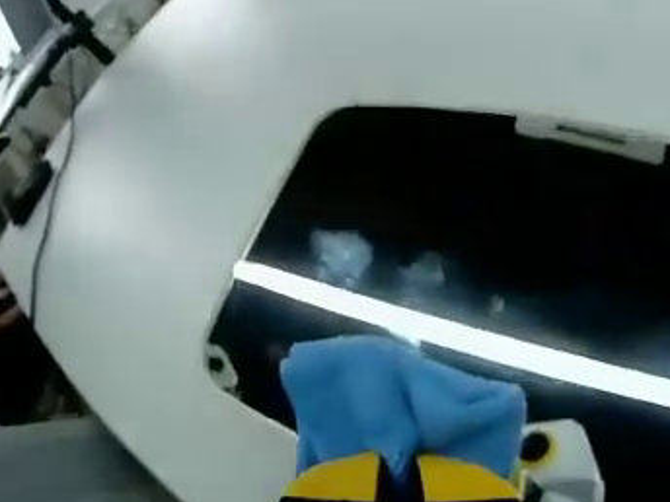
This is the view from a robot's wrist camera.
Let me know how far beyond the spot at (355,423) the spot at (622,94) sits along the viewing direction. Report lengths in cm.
3.6 cm
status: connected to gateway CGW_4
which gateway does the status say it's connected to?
CGW_4
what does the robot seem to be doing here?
it looks like it's wiping a dark glossy surface clean.
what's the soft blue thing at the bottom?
a blue cloth
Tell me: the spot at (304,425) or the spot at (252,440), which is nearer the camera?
the spot at (304,425)
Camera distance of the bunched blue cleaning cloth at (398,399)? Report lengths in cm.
11.5 cm
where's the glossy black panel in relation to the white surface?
the black panel is set inside the white surface, which surrounds it.
